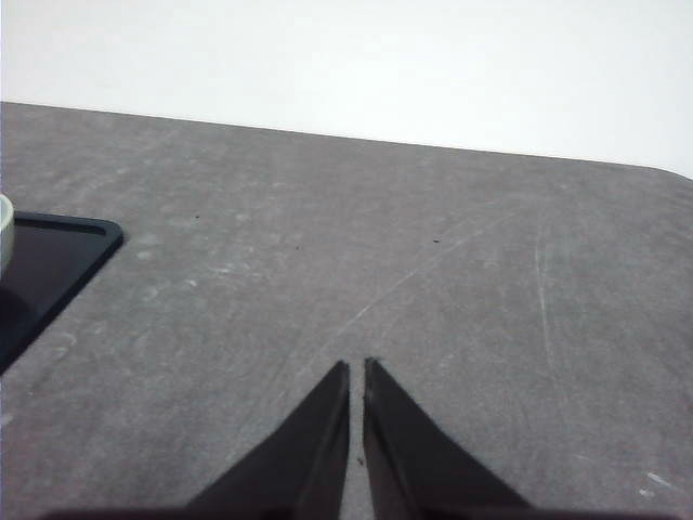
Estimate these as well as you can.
Can you tell me which is farther away, the point at (662, 218) or the tray at (43, 271)?
the point at (662, 218)

Quick check: how far is the point at (404, 490) from the tray at (43, 271), in mm?
about 376 millimeters

What's the distance between the point at (419, 391) and the point at (662, 218), in mm?
about 426 millimeters

How far back from the lens is the point at (419, 391), in mm?
about 298 millimeters

How far from the camera would you say the point at (404, 490) is, in mm?
about 72 millimeters

I'm trying to figure out if the point at (80, 366) or the point at (131, 33) is closer to the camera. Which?
the point at (80, 366)

How far is the point at (80, 366) from the point at (525, 218), in mm?
about 431 millimeters

